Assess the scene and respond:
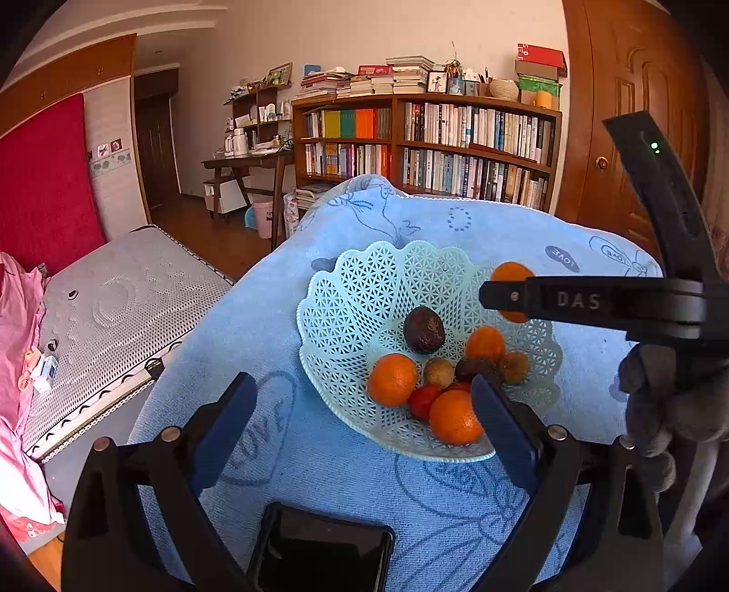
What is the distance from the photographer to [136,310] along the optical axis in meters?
0.828

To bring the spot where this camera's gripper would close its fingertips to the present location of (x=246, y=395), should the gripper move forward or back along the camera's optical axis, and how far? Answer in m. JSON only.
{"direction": "back", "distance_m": 0.030}

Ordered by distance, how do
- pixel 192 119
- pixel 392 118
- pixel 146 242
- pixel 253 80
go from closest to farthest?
pixel 392 118 < pixel 146 242 < pixel 253 80 < pixel 192 119

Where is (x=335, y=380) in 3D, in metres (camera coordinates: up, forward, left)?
(-0.058, 0.190, 0.018)

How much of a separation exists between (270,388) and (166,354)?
2.629 ft

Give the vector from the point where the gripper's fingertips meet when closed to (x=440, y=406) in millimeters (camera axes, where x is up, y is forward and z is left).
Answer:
(-32, 29, -49)

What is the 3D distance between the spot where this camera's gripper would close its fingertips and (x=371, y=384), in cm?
6.3

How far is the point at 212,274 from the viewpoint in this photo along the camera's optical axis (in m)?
1.063

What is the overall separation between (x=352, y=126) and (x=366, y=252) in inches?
62.52

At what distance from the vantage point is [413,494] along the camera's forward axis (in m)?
0.144

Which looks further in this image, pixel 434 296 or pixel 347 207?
pixel 347 207

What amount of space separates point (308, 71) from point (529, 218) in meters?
1.805

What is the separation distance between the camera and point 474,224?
1.533 ft

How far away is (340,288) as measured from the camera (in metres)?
0.248

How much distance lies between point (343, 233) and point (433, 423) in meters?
0.228

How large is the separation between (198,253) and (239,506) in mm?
2435

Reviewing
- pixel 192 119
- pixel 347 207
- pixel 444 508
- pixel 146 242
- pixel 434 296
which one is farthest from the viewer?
pixel 192 119

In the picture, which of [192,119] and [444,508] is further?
[192,119]

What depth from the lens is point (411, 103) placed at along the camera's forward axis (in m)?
1.185

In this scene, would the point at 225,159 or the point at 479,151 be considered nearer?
the point at 479,151

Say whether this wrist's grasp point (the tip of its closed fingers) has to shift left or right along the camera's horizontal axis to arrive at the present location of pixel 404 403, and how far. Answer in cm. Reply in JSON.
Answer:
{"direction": "right", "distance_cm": 3.3}

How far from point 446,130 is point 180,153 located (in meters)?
4.728

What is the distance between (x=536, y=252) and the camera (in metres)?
0.407

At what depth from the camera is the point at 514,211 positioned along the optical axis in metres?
0.495

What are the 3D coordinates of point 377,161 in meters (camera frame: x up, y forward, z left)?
(0.791, 1.484, -0.094)

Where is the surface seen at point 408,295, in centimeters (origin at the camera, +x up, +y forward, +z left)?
(0.3, 28.4, -4.7)

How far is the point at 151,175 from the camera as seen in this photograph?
3.650m
